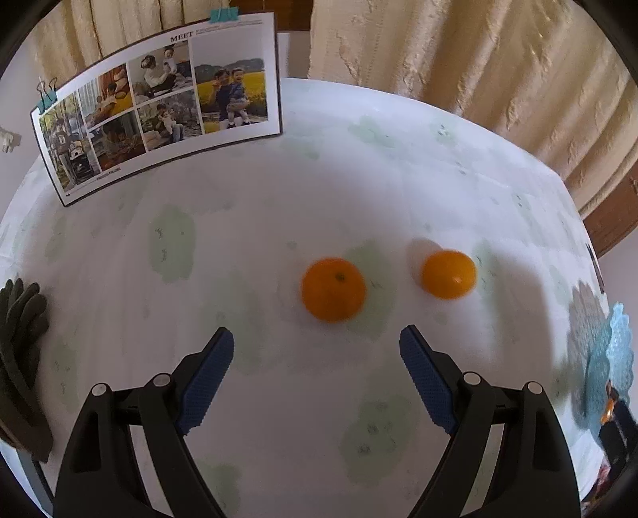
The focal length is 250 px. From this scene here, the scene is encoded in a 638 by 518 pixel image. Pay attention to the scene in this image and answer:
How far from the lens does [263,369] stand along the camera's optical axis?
0.14 metres

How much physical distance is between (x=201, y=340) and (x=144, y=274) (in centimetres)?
7.2

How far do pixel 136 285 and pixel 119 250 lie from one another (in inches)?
1.70

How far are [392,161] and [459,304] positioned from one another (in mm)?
155

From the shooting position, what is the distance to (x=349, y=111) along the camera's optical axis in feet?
0.87

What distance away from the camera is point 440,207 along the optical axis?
21.1cm

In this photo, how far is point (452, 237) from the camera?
0.20 m

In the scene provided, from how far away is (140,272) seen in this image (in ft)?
0.51

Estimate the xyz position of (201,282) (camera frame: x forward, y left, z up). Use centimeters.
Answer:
(16.0, 8.2, -1.4)

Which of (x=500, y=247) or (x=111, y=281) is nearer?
(x=111, y=281)

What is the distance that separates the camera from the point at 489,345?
156mm

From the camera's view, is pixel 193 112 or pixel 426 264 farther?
pixel 193 112

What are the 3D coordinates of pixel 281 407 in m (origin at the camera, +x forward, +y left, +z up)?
(0.130, 0.021, -0.089)

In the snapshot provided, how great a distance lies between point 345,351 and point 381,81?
0.52 m

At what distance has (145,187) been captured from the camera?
7.62 inches

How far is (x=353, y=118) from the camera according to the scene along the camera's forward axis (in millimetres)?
262

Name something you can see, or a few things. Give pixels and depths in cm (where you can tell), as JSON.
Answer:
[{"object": "dark glove", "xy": [20, 318]}, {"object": "photo calendar", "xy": [155, 103], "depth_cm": 16.0}]

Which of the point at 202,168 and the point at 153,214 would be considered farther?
the point at 202,168
